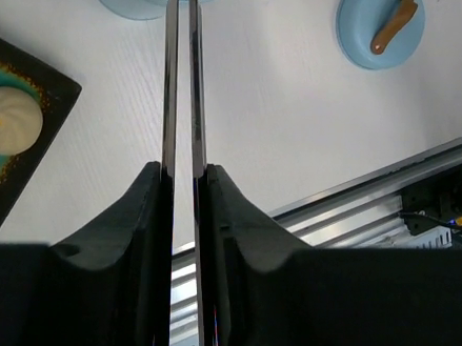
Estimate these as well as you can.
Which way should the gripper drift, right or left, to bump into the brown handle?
right
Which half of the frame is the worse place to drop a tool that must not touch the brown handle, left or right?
right
